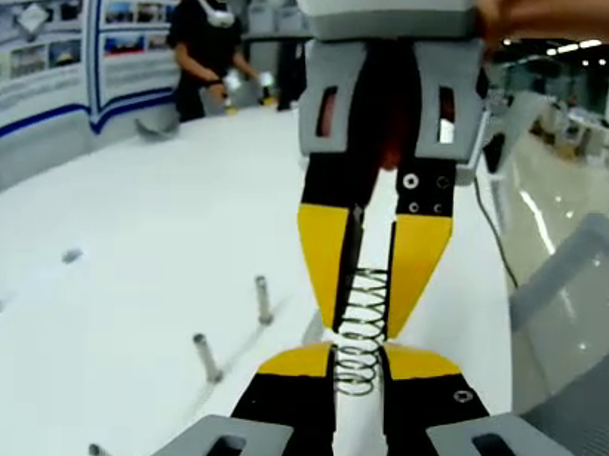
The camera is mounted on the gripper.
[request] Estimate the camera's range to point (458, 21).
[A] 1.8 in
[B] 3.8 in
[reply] B
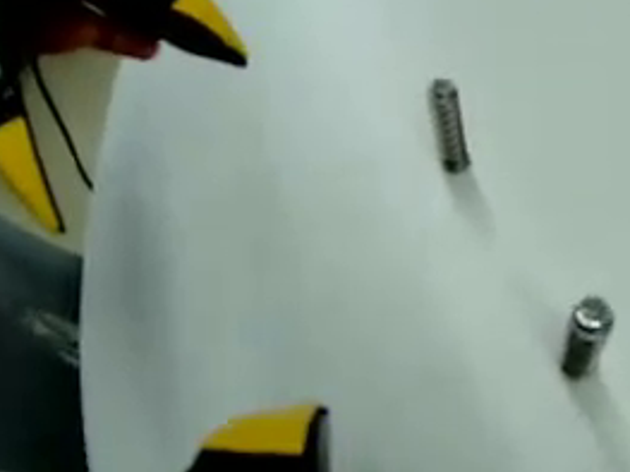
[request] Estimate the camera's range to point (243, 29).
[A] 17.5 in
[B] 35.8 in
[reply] A
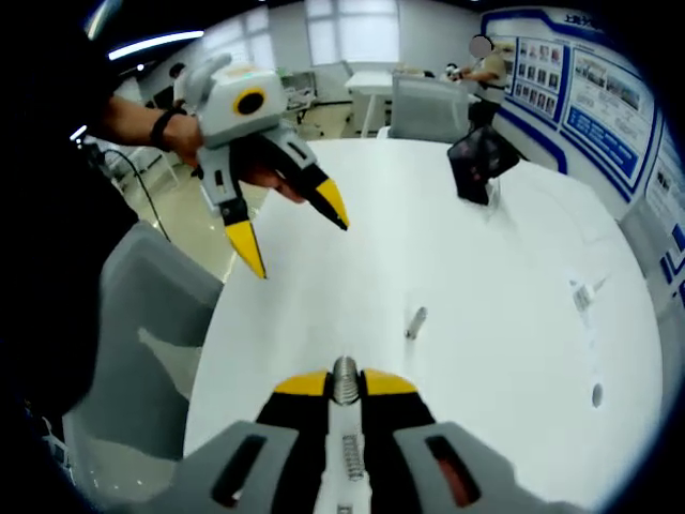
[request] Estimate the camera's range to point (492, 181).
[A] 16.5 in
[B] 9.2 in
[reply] A
